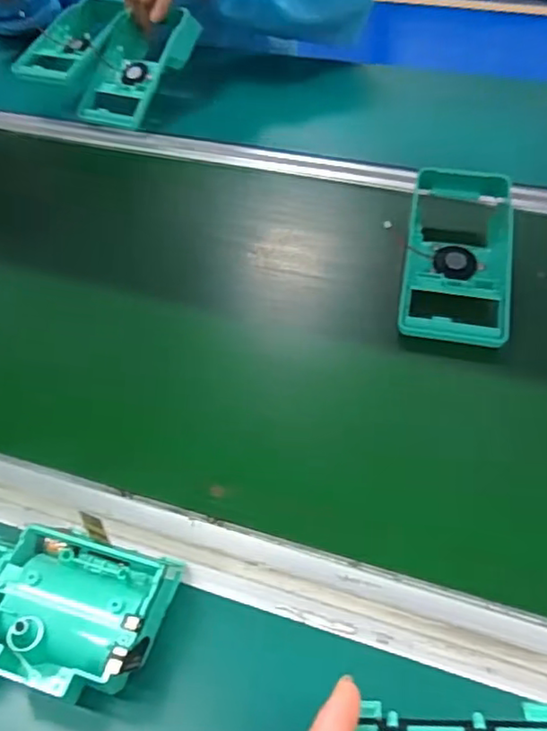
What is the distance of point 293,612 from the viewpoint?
0.307m

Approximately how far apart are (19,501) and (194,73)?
0.660 meters

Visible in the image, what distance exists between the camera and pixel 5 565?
0.922 feet

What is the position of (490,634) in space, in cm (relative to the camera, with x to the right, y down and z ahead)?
(11.0, 13.7, 30.5)

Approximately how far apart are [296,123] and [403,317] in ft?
1.634

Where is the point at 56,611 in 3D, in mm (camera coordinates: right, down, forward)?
(-99, 112, 270)

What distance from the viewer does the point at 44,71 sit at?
685 millimetres

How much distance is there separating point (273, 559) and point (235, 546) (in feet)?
0.074

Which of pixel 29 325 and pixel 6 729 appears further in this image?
pixel 29 325

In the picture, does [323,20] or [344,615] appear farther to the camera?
[323,20]

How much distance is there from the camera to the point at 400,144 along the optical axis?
85.3 cm

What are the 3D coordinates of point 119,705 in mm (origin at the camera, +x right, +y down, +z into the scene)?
(-72, 159, 279)

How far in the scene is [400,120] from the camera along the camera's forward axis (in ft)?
2.767

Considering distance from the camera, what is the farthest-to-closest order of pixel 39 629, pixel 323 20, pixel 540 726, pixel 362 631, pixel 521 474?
pixel 521 474 → pixel 323 20 → pixel 362 631 → pixel 39 629 → pixel 540 726

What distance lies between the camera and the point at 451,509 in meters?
0.909

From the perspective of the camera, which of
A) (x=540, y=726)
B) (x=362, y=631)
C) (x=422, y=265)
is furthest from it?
(x=422, y=265)

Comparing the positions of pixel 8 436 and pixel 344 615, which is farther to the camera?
pixel 8 436

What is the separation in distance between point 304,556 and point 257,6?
692 mm

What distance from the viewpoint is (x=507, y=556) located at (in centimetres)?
84.8

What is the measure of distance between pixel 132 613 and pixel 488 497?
2.364 ft

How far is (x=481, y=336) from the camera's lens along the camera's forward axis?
449 mm

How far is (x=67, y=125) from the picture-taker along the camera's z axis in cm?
69.5

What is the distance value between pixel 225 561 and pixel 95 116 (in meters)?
0.563
